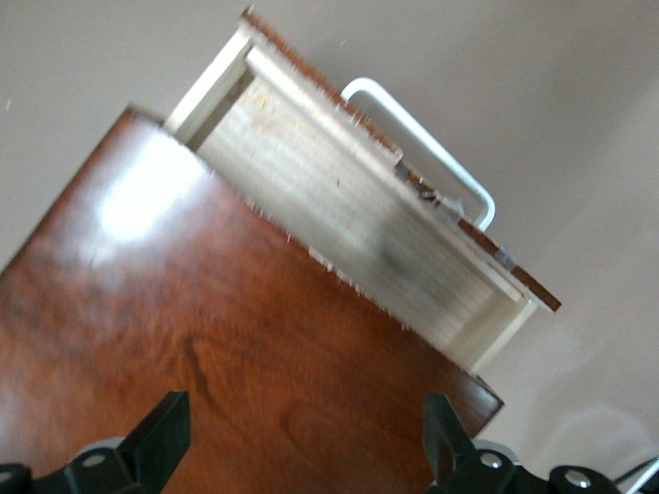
At what distance from the camera does point 228,279 appear? Roughly is fine. Say it as you would aloud.
Answer: twenty-seven centimetres
What's the camera's distance to point 557,460? Roughly is fine. Say it as you would aloud.
Answer: sixty centimetres
Can you see whether point 345,231 or point 643,100 is farther from the camera?
Answer: point 643,100
Please tell me whether point 395,463 or point 157,242 is farther from the camera.
Answer: point 395,463
Please tell me the depth of point 277,463 as seen from the camera. Roughly is fine. Say it as you would aloud.
Answer: thirty centimetres
